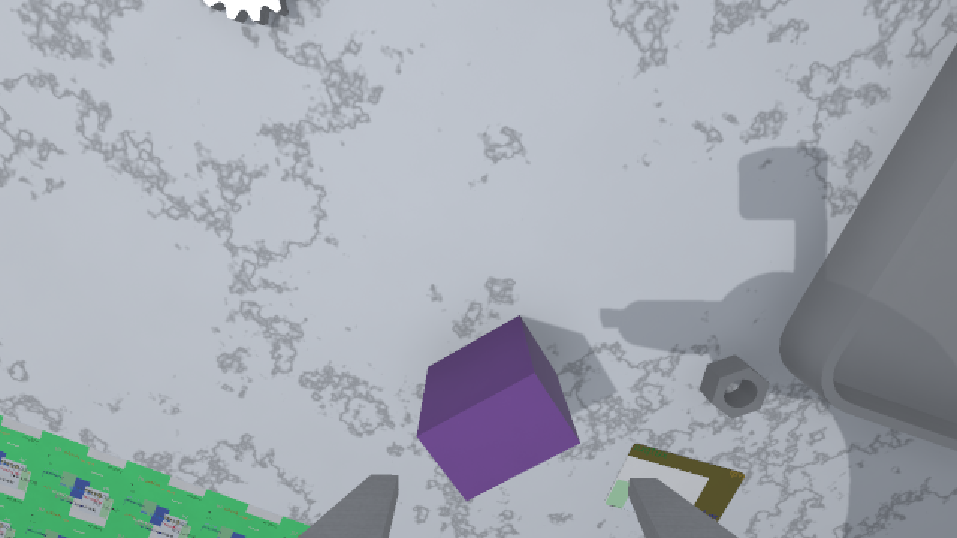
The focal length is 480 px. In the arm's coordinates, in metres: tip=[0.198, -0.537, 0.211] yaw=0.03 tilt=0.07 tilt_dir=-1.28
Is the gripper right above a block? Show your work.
Block: at (494, 410)
Spot straight below the gripper: (486, 264)
Gap right in the picture ≈ 0.002 m
Gap up in the picture ≈ -0.054 m
Picture right, in the arm's axes = (cos(yaw), sin(yaw)) = (cos(0.03), sin(0.03)) = (1.000, 0.030)
Picture up, in the arm's axes = (-sin(yaw), cos(yaw)) = (-0.030, 1.000)
Move = gap right * picture right + gap up * picture up = 0.002 * (1.000, 0.030) + (-0.054) * (-0.030, 1.000) = (0.004, -0.054) m
New position = tip + move = (0.198, -0.537) + (0.004, -0.054) = (0.202, -0.591) m
Distance to move = sqrt(0.004^2 + (-0.054)^2) = 0.054 m
Lined up (within 0.02 m)? 0.054 >= 0.02, so no
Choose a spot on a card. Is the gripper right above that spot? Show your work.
Card: at (679, 475)
Spot straight below the gripper: (486, 264)
Gap right in the picture ≈ 0.138 m
Gap up in the picture ≈ -0.153 m
Picture right, in the arm's axes = (cos(yaw), sin(yaw)) = (cos(0.03), sin(0.03)) = (1.000, 0.030)
Picture up, in the arm's axes = (-sin(yaw), cos(yaw)) = (-0.030, 1.000)
Move = gap right * picture right + gap up * picture up = 0.138 * (1.000, 0.030) + (-0.153) * (-0.030, 1.000) = (0.143, -0.149) m
New position = tip + move = (0.198, -0.537) + (0.143, -0.149) = (0.341, -0.686) m
Distance to move = sqrt(0.143^2 + (-0.149)^2) = 0.207 m
Lined up (within 0.02 m)? 0.207 >= 0.02, so no
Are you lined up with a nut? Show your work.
Nut: at (739, 396)
Spot straight below the gripper: (486, 264)
Gap right in the picture ≈ 0.165 m
Gap up in the picture ≈ -0.085 m
Picture right, in the arm's axes = (cos(yaw), sin(yaw)) = (cos(0.03), sin(0.03)) = (1.000, 0.030)
Picture up, in the arm's axes = (-sin(yaw), cos(yaw)) = (-0.030, 1.000)
Move = gap right * picture right + gap up * picture up = 0.165 * (1.000, 0.030) + (-0.085) * (-0.030, 1.000) = (0.168, -0.080) m
New position = tip + move = (0.198, -0.537) + (0.168, -0.080) = (0.366, -0.617) m
Distance to move = sqrt(0.168^2 + (-0.080)^2) = 0.186 m
Lined up (within 0.02 m)? 0.186 >= 0.02, so no
